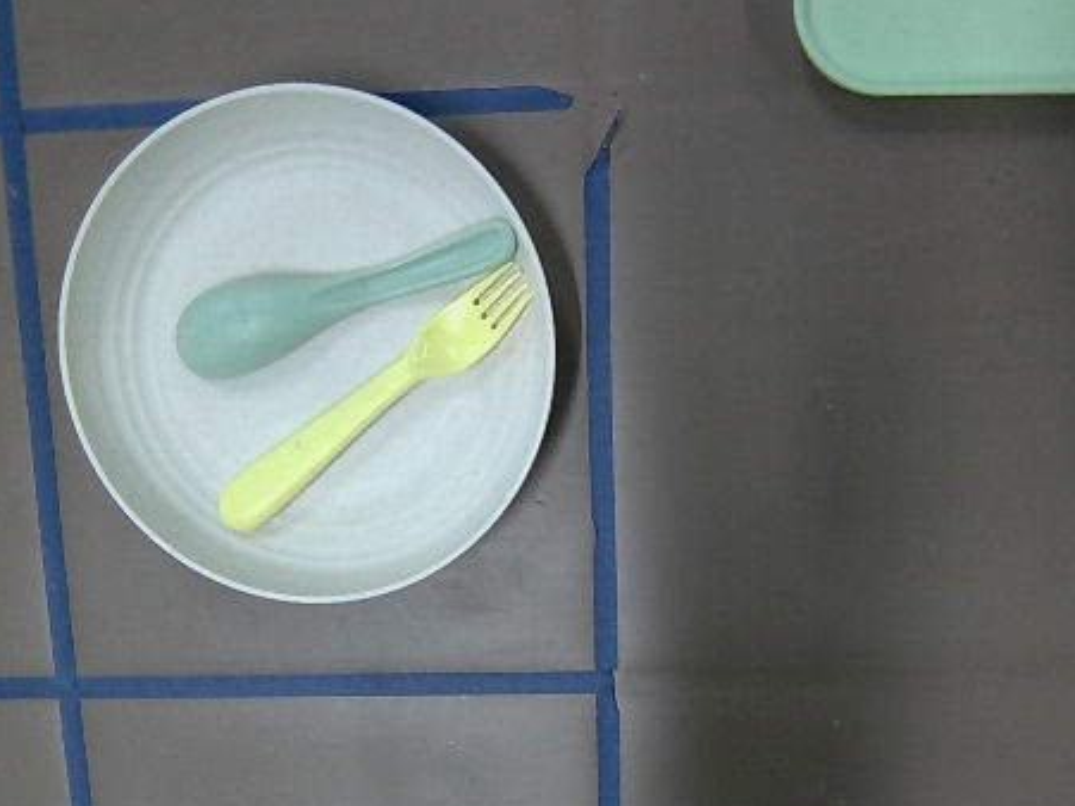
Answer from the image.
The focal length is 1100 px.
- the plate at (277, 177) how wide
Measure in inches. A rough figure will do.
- approximately 8 in
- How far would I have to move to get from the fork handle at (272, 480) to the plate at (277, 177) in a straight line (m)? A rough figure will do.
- approximately 0.12 m
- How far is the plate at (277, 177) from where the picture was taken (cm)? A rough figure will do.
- approximately 45 cm
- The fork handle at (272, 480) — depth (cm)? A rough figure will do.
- approximately 46 cm
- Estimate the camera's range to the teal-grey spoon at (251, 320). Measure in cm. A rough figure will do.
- approximately 45 cm
